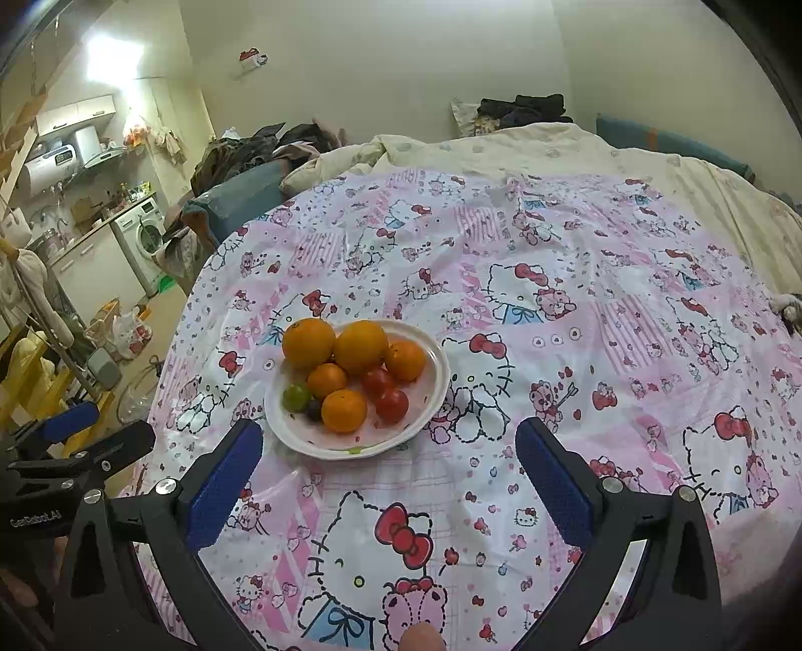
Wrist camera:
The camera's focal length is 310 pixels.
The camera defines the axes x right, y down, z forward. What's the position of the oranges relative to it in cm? (-3.0, 1.4, 32.3)
